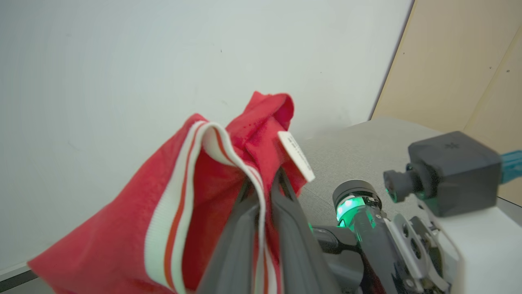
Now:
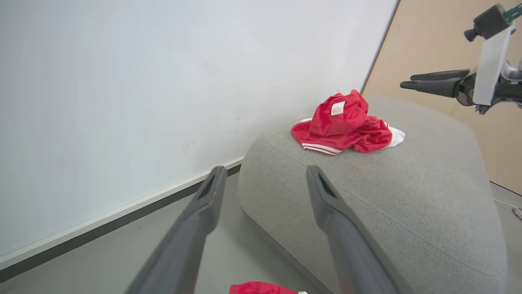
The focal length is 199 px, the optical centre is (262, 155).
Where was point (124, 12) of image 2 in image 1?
[164, 79]
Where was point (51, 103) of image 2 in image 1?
[112, 142]
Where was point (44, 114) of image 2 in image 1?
[107, 150]
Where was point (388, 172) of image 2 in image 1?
hidden
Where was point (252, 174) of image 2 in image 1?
hidden
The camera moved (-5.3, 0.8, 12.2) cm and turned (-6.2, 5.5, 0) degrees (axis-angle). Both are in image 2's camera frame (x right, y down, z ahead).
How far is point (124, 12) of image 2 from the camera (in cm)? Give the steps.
Same point in image 1: (164, 79)
Lens distortion: too large to triangulate
Depth ≈ 35.8 cm
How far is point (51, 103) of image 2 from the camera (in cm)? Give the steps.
Same point in image 1: (112, 142)
Lens distortion: too large to triangulate
Depth ≈ 34.3 cm
